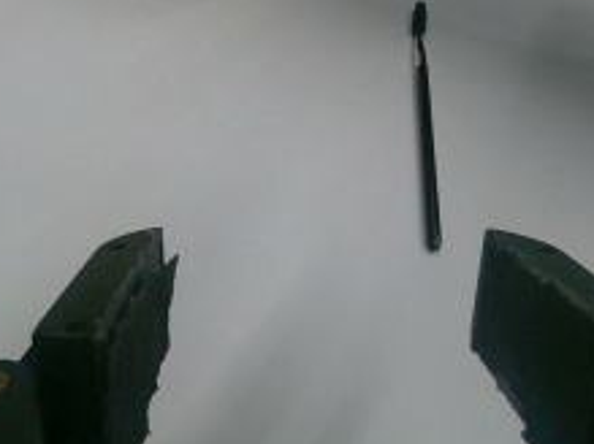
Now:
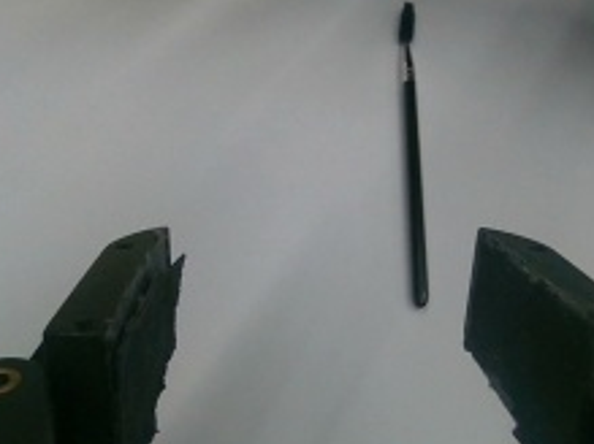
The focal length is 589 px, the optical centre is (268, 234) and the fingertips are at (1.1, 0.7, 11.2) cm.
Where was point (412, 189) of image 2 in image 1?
[425, 159]
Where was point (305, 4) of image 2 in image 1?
out of view
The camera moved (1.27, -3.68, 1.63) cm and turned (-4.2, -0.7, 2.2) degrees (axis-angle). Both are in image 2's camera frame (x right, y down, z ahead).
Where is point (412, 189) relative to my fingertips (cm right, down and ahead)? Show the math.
Same point in image 1: (425, 159)
Lens distortion: small
Without the rotation = (425, 159) rotated by (4.2, 0.7, -2.2) degrees = (431, 108)
Parallax in y = 108 - 189 = -81 px
Pixels from centre = 108 - 234 = -126 px
Depth = (focal length * move down - pixels from centre * move ahead) / parallax = (589 * (-3.68) - (-126) * 1.63) / (-81) = (-2167.52 - (-205.38)) / (-81) = -1962.14 / (-81) = 24.2 cm
Right of the camera = (x - centre x) * depth / focal length = (412 - 268) * 24.2 / 589 = 5.9 cm
Down from the camera = (y - centre y) * depth / focal length = (189 - 234) * 24.2 / 589 = -1.8 cm
From the fingertips = (right, down, depth) - fingertips = (5.9, -1.8, 24.2) - (1.1, 0.7, 11.2) = (4.8, -2.5, 13.0) cm
Between the fingers? no
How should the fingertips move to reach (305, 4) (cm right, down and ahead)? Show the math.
Same point in image 1: out of view, so can't triangulate
Depth: about 29.5 cm
Right of the camera = (x - centre x) * depth / focal length = (305 - 268) * 29.5 / 589 = 1.9 cm
Down from the camera = (y - centre y) * depth / focal length = (4 - 234) * 29.5 / 589 = -11.5 cm
From the fingertips = (right, down, depth) - fingertips = (1.9, -11.5, 29.5) - (1.1, 0.7, 11.2) = (0.8, -12.2, 18.3) cm
Between the fingers? no
